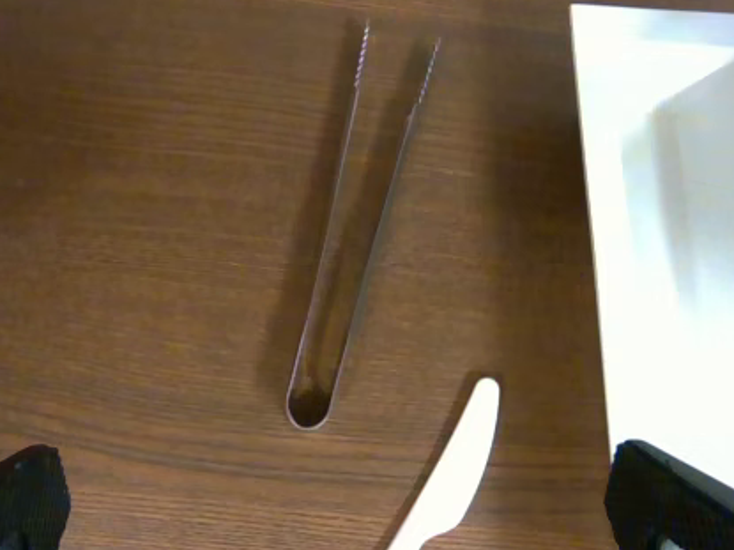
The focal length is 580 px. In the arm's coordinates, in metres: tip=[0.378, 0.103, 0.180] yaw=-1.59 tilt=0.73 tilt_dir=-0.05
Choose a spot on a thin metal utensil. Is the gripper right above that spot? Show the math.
Thin metal utensil: at (310, 400)
Going straight down, the gripper lands at: (328, 447)
Error right in the image ≈ -0.009 m
Error up in the image ≈ 0.022 m
Image right, in the arm's axes = (cos(yaw), sin(yaw)) = (cos(-1.59), sin(-1.59)) = (-0.019, -1.000)
Image up, in the arm's axes = (-sin(yaw), cos(yaw)) = (1.000, -0.019)
Move = error right * image right + error up * image up = -0.009 * (-0.019, -1.000) + 0.022 * (1.000, -0.019) = (0.022, 0.009) m
New position = tip + move = (0.378, 0.103) + (0.022, 0.009) = (0.400, 0.112) m
Distance to move = sqrt(0.022^2 + 0.009^2) = 0.024 m
Lined up (within 0.02 m)? 0.024 >= 0.02, so no
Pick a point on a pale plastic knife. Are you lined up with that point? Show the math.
Pale plastic knife: at (443, 501)
Going straight down, the gripper lands at: (328, 447)
Error right in the image ≈ 0.055 m
Error up in the image ≈ -0.024 m
Image right, in the arm's axes = (cos(yaw), sin(yaw)) = (cos(-1.59), sin(-1.59)) = (-0.019, -1.000)
Image up, in the arm's axes = (-sin(yaw), cos(yaw)) = (1.000, -0.019)
Move = error right * image right + error up * image up = 0.055 * (-0.019, -1.000) + (-0.024) * (1.000, -0.019) = (-0.025, -0.055) m
New position = tip + move = (0.378, 0.103) + (-0.025, -0.055) = (0.353, 0.048) m
Distance to move = sqrt((-0.025)^2 + (-0.055)^2) = 0.060 m
Lined up (within 0.02 m)? 0.060 >= 0.02, so no
